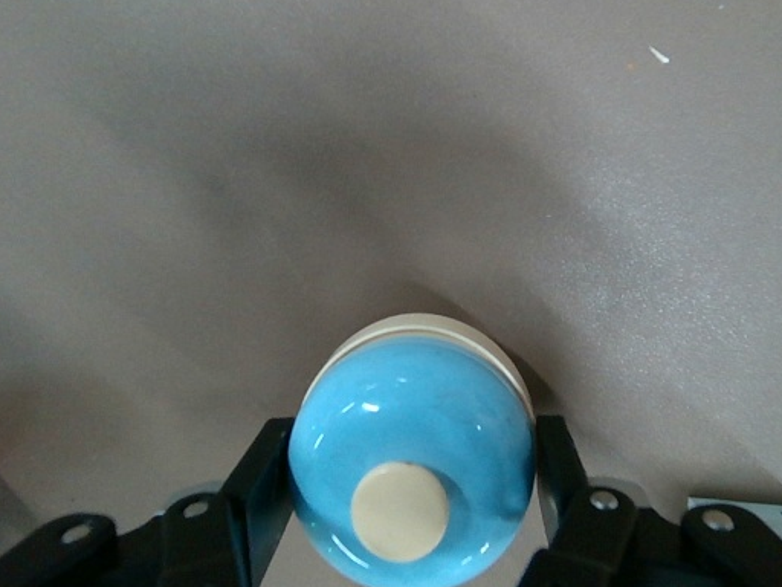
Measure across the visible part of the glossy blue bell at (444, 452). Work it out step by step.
True size ≈ 5.5 cm
Edge pixels: (289, 452), (533, 452)
Size in pixels = 533 − 289 = 244 px
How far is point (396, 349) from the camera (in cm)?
13.7
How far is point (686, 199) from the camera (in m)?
0.164
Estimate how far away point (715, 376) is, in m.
0.167
